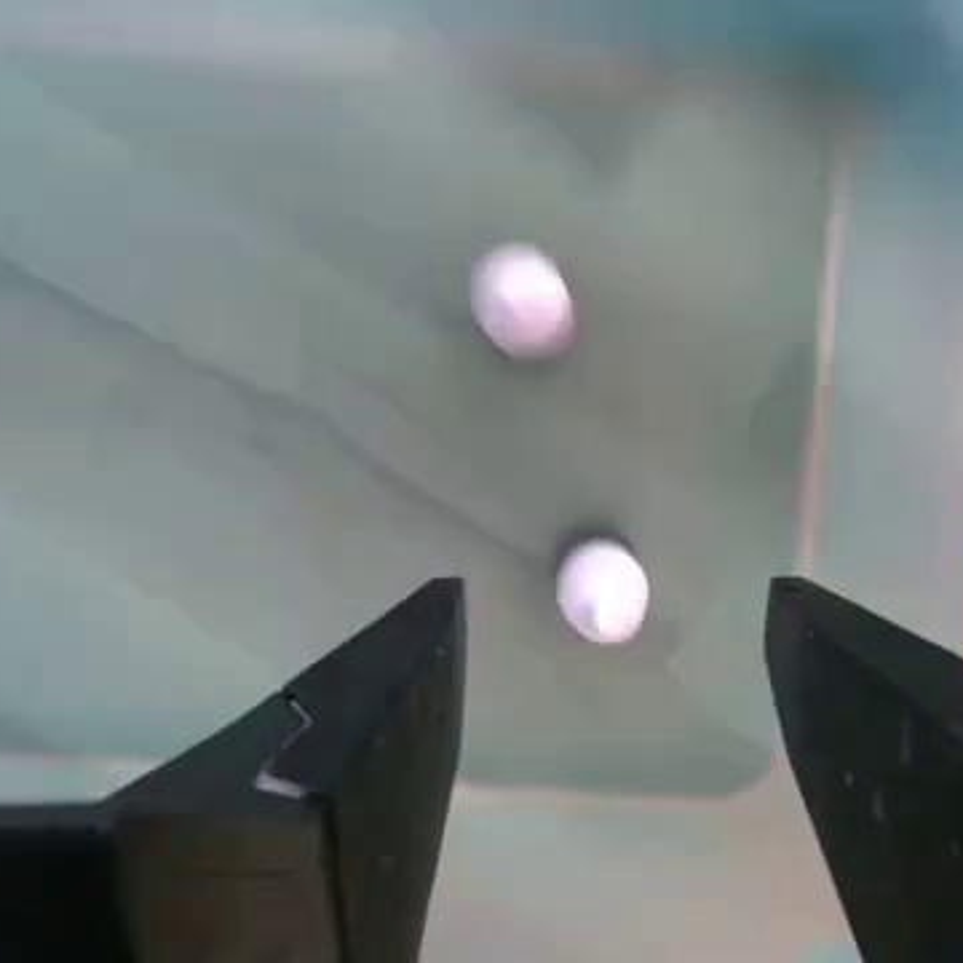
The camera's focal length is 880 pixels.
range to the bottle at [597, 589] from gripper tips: 62 mm
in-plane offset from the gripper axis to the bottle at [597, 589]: left 2 mm and down 25 mm
